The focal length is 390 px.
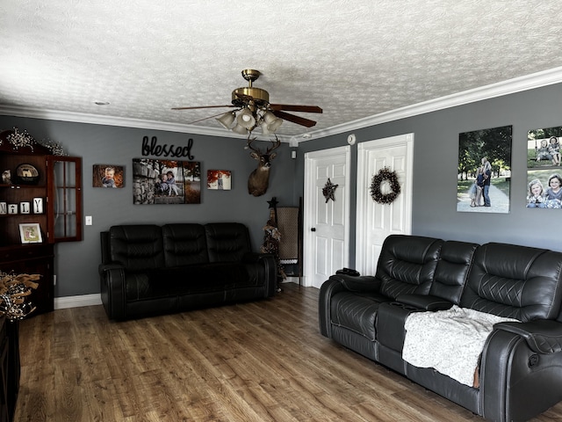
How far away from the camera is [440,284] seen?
11.8 ft

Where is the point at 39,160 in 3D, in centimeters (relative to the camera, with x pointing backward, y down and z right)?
(-484, -63, -301)

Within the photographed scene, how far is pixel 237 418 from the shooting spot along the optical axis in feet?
8.50

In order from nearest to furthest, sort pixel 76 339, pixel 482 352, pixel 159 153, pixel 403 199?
pixel 482 352 < pixel 76 339 < pixel 403 199 < pixel 159 153

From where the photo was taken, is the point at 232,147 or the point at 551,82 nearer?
the point at 551,82

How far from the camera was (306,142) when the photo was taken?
654cm

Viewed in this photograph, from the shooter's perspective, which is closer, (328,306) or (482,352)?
(482,352)

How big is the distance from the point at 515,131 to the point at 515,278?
138 centimetres

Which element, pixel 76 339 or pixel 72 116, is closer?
pixel 76 339

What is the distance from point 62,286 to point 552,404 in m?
5.31

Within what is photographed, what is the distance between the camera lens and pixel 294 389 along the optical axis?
300 cm

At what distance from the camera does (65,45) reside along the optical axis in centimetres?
276

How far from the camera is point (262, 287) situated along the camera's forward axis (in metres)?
5.39

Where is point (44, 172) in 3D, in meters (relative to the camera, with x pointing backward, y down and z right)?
(-4.88, -0.48, -2.97)

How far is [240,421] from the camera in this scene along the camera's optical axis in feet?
8.37

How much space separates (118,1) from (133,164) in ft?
11.8

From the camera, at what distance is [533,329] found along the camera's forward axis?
2.51 meters

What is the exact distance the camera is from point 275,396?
2887 millimetres

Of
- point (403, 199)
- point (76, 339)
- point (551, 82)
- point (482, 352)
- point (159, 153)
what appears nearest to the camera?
point (482, 352)

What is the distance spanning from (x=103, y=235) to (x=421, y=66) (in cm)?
428

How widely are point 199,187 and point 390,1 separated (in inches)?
171

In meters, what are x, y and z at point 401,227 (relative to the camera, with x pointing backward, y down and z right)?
(-4.72, 0.20, 1.46)

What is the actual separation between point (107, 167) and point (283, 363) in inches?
141
